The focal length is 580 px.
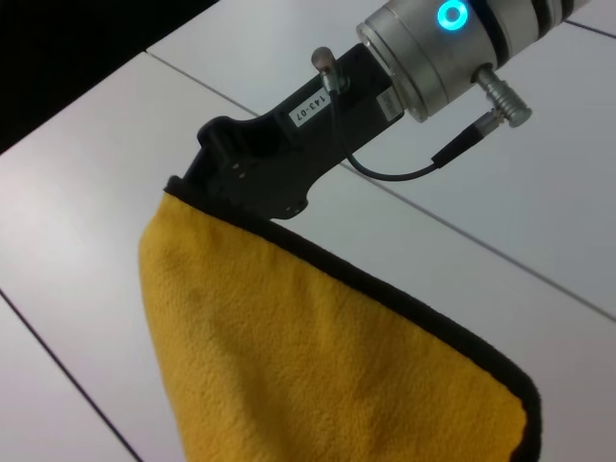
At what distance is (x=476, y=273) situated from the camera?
1.873 feet

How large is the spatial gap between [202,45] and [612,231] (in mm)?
563

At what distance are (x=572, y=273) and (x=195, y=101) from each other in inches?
19.10

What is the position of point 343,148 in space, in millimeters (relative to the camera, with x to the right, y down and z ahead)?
(22, -45, 311)

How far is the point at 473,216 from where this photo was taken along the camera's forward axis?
1.987ft

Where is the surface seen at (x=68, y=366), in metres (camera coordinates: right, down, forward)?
(-0.228, 0.130, 0.580)

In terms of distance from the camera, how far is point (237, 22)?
2.733 feet

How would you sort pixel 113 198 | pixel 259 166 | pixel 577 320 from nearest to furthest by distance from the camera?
pixel 259 166
pixel 577 320
pixel 113 198

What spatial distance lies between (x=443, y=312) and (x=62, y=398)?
37.1 centimetres

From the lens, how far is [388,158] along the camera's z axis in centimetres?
66.4

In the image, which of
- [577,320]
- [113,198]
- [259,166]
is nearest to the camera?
[259,166]

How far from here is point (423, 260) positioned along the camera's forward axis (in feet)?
1.93

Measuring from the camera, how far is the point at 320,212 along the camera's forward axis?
2.091 feet

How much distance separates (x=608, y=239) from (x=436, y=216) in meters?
0.16

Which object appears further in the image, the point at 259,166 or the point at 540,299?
the point at 540,299

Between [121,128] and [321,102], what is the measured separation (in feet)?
1.70

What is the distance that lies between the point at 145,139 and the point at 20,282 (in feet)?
0.73

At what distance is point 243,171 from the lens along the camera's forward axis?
299 millimetres

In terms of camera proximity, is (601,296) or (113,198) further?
(113,198)

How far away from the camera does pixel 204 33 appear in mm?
829

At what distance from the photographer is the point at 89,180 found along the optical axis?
708 millimetres

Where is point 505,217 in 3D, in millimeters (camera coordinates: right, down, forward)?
(207, -17, 599)

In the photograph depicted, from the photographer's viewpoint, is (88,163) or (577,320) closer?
(577,320)
